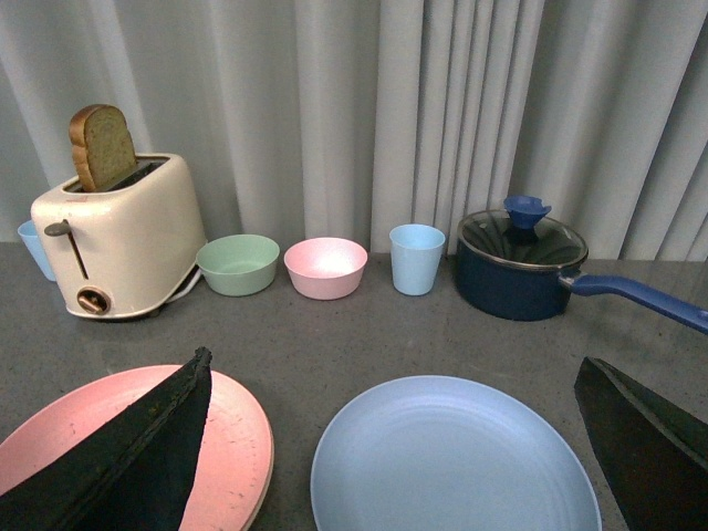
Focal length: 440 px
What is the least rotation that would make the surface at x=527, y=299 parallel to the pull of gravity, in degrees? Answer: 4 degrees
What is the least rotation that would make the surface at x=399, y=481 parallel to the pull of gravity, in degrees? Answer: 89 degrees
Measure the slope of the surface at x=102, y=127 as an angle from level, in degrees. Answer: 87 degrees
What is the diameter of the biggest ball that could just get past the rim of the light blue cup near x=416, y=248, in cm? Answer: 7.3 centimetres
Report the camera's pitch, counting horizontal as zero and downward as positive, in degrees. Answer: 30 degrees
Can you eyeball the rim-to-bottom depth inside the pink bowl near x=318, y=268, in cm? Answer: 3.9 centimetres
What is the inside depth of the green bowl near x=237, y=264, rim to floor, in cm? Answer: 3.7 centimetres
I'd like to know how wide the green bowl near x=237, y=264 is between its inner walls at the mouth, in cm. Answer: 11.4 centimetres
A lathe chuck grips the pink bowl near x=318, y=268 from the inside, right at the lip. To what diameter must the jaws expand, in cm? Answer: 11.5 centimetres
